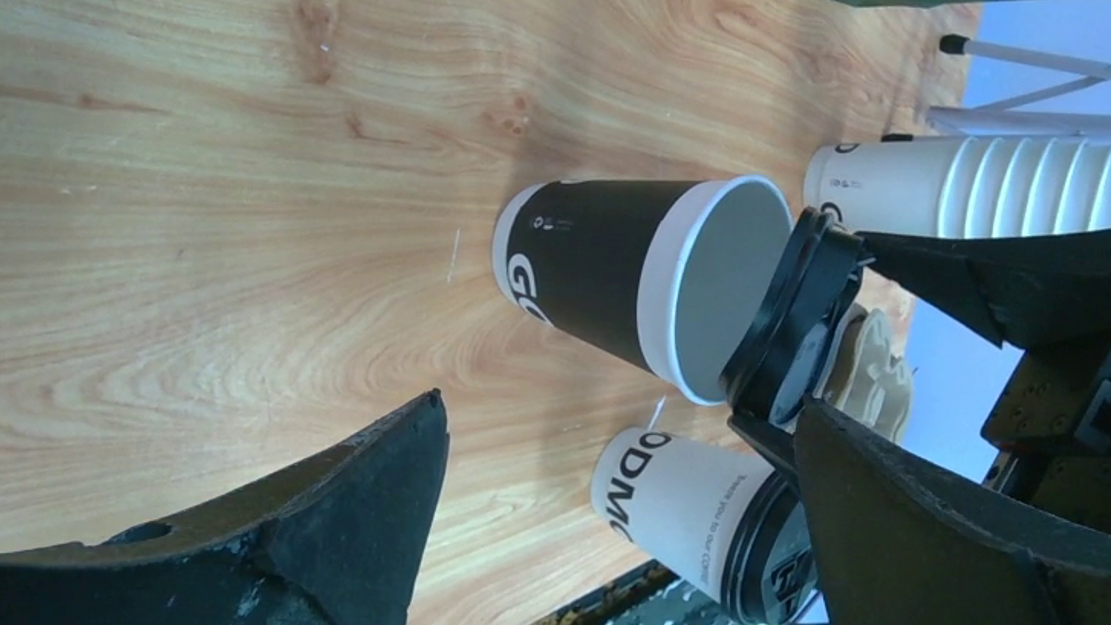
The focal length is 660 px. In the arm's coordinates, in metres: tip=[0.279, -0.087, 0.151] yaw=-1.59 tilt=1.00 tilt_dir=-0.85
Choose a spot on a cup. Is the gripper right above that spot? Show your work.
Cup: pixel (635, 261)
Going straight down, the gripper lands at: (319, 297)
Gap right in the image ≈ 0.075 m
Gap up in the image ≈ 0.015 m
Image right, in the arm's axes = (cos(yaw), sin(yaw)) = (cos(-1.59), sin(-1.59)) = (-0.019, -1.000)
Image up, in the arm's axes = (-sin(yaw), cos(yaw)) = (1.000, -0.019)
Move = gap right * image right + gap up * image up = 0.075 * (-0.019, -1.000) + 0.015 * (1.000, -0.019) = (0.014, -0.075) m
Goal = tip + move = (0.279, -0.087) + (0.014, -0.075) = (0.293, -0.162) m
Distance to move = sqrt(0.014^2 + (-0.075)^2) = 0.076 m
Lined up (within 0.02 m)? 0.076 >= 0.02, so no
